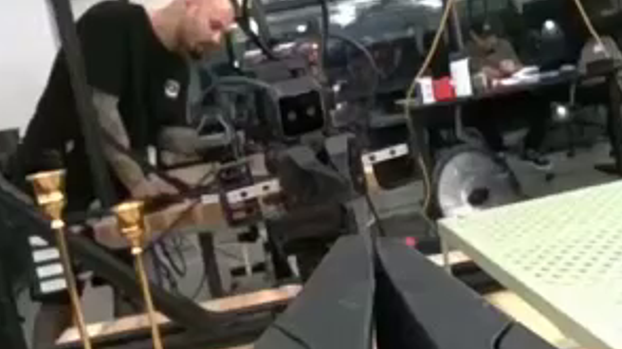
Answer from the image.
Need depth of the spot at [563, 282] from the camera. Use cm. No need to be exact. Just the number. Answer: 39
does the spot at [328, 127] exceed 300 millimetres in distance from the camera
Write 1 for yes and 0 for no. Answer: 1
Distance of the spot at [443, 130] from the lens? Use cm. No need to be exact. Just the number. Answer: 418
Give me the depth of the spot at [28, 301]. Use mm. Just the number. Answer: 792
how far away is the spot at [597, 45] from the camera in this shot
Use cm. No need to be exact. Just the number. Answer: 448
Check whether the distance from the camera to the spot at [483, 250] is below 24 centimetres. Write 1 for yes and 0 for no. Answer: 0
